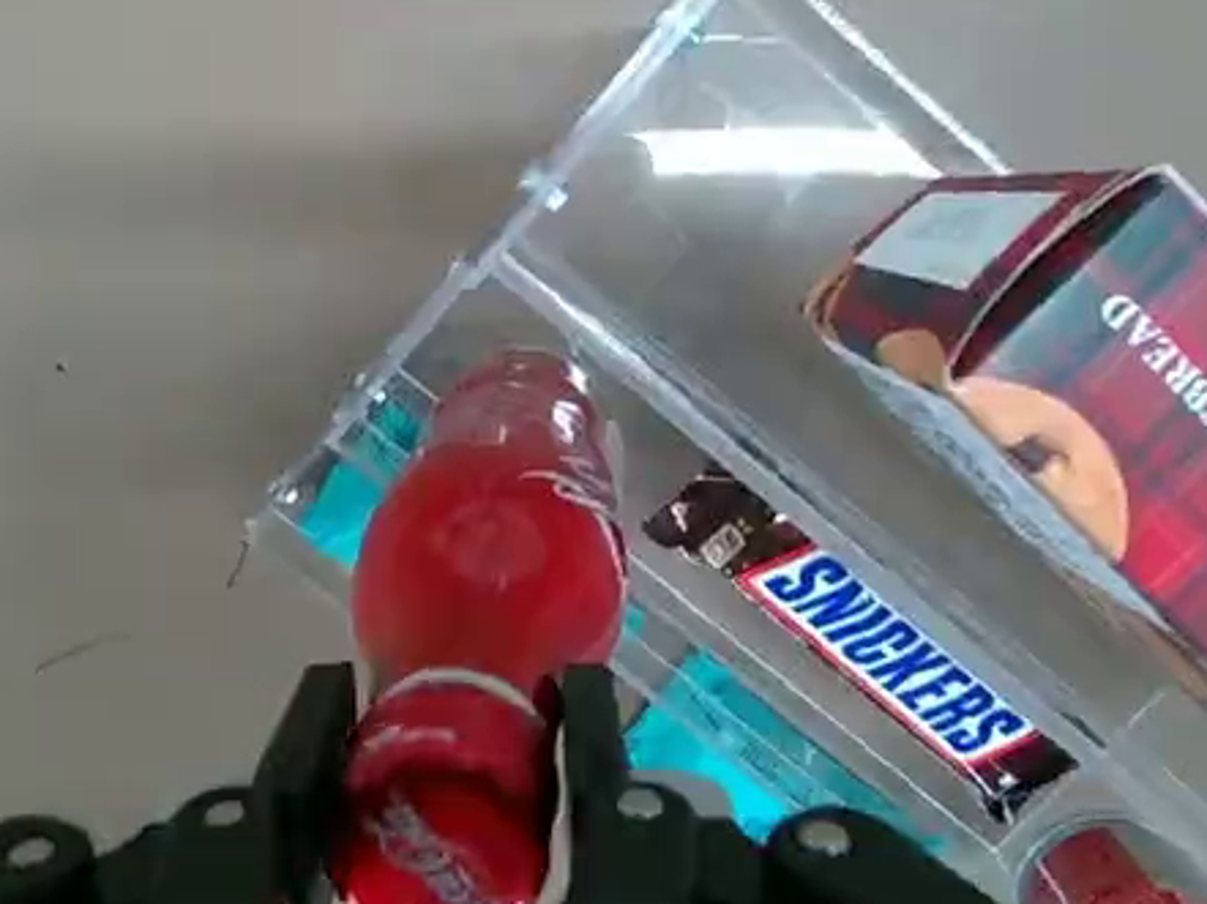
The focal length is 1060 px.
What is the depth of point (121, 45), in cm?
36.1
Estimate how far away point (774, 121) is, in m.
0.212
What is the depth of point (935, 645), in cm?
28.9
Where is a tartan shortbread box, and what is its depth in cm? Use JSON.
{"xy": [1129, 416], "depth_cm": 13.8}
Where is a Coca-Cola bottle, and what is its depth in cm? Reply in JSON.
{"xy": [476, 607], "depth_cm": 16.0}
